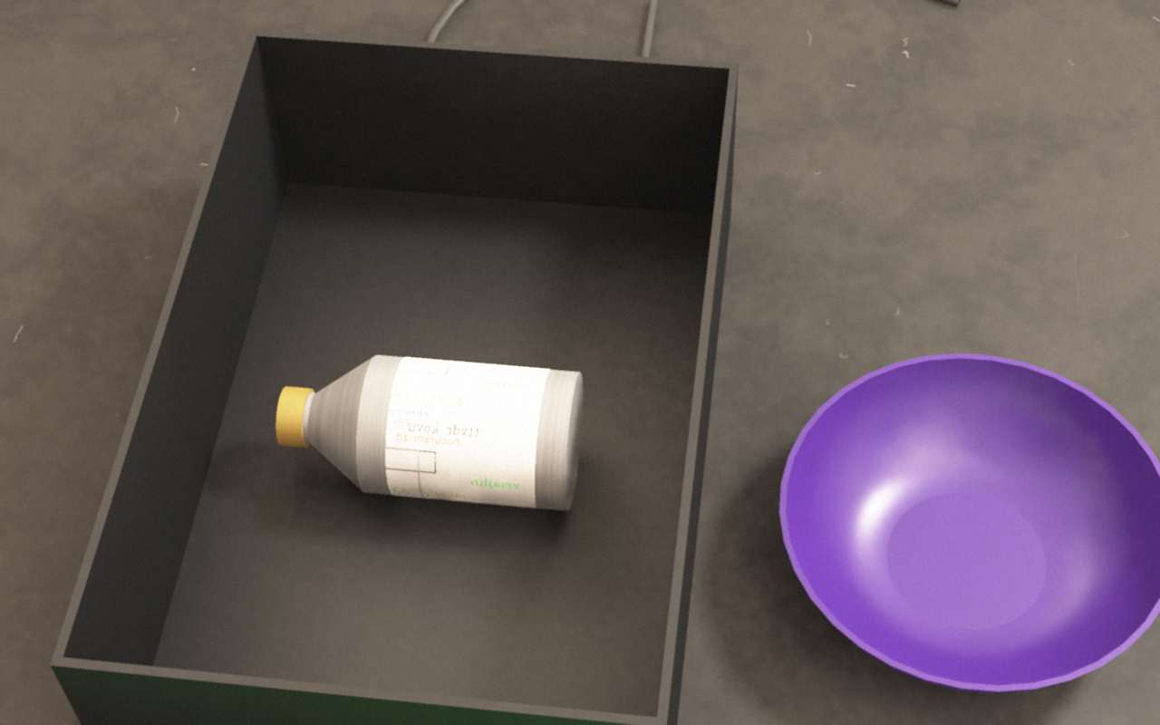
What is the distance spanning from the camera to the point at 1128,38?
3.941 ft

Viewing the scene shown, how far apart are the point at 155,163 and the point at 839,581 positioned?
47.9 centimetres

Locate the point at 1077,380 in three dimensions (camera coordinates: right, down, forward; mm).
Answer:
(264, 9, 1052)

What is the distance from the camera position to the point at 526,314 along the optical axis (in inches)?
42.73

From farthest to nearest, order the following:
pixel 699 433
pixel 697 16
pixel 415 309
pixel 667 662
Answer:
1. pixel 697 16
2. pixel 415 309
3. pixel 699 433
4. pixel 667 662

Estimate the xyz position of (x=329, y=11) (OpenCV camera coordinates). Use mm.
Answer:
(-156, -219, 1235)

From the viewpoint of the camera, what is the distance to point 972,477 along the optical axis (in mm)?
1012

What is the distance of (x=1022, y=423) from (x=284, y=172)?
43.7 cm

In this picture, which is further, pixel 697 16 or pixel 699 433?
pixel 697 16

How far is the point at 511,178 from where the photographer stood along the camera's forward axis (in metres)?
1.121

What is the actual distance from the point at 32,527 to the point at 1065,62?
2.145ft

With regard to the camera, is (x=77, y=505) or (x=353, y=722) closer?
(x=353, y=722)

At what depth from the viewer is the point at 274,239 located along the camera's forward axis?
1.122 metres

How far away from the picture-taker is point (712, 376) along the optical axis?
104.0 cm

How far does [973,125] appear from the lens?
1163mm

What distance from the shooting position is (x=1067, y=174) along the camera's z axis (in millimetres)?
1138

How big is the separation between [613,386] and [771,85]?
24.2 centimetres
